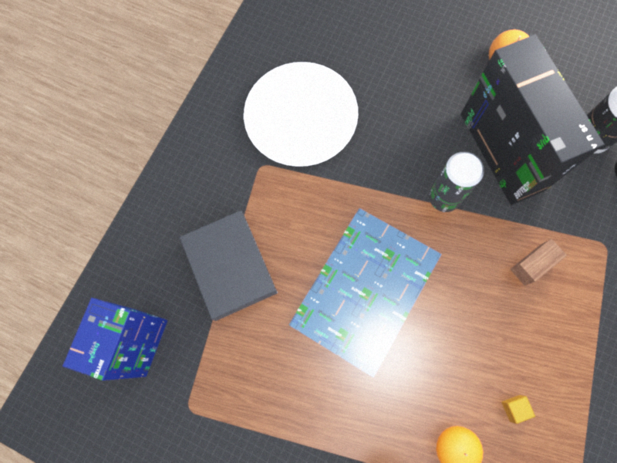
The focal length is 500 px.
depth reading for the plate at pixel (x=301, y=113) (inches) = 35
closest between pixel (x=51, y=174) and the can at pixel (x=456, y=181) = can at pixel (x=456, y=181)
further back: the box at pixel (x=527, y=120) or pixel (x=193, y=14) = pixel (x=193, y=14)
